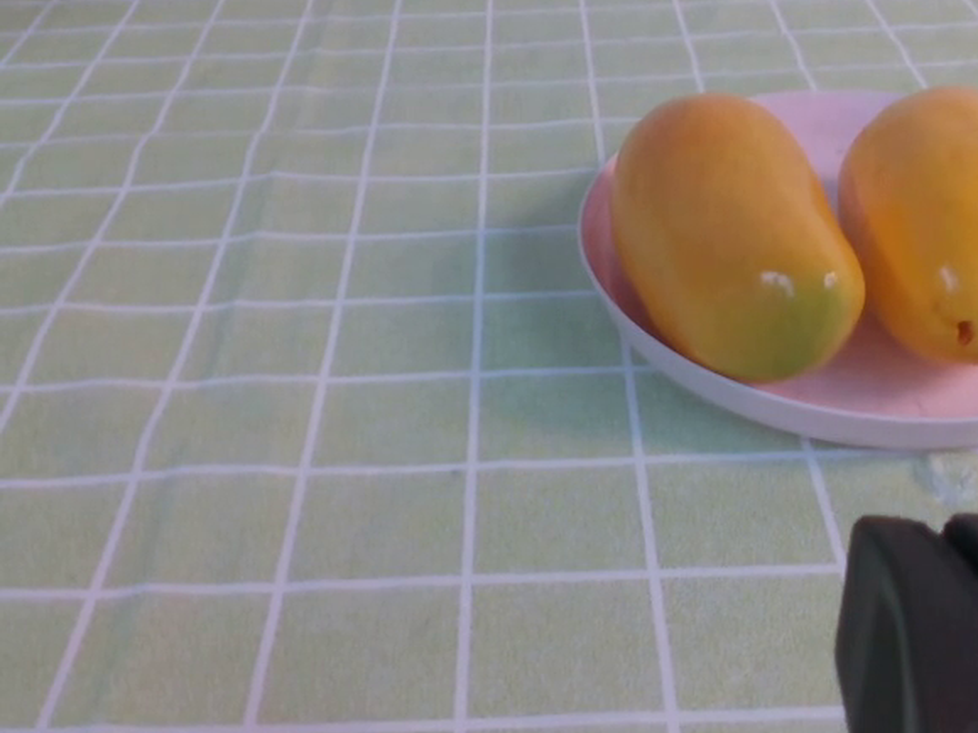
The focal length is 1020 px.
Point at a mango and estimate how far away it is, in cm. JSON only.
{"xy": [740, 266], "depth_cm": 27.2}
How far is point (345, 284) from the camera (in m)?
0.360
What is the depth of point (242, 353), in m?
0.335
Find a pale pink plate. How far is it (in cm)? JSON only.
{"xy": [875, 397], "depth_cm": 30.2}
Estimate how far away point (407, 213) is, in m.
0.392
